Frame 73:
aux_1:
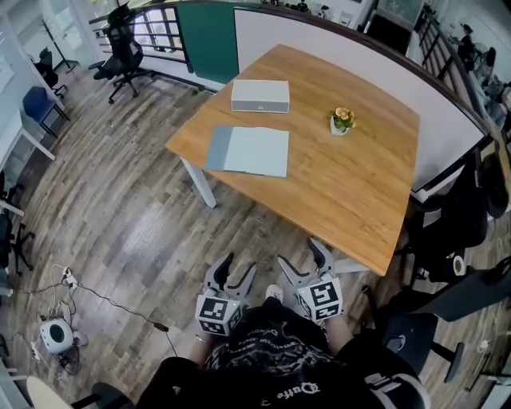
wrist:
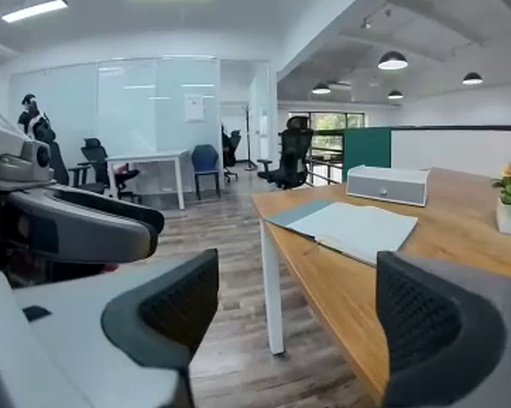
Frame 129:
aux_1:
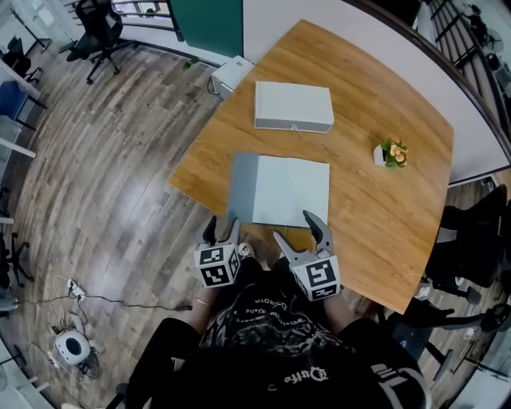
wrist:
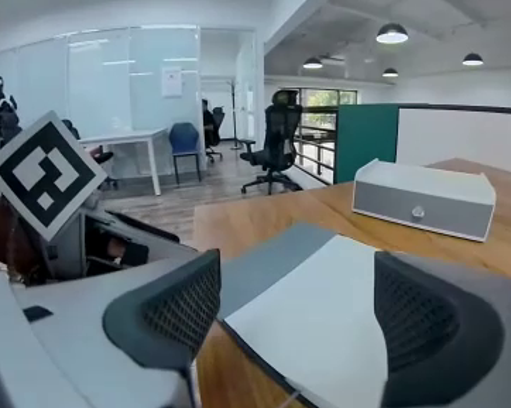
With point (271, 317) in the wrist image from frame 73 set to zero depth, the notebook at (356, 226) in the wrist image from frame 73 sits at -0.43 m.
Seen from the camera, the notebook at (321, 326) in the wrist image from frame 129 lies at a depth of 0.20 m.
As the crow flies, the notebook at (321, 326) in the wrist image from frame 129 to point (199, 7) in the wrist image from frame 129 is 3.98 m.
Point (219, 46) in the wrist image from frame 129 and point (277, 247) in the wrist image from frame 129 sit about 4.30 m from each other.
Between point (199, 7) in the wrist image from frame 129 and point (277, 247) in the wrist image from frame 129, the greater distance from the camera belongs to point (199, 7) in the wrist image from frame 129.
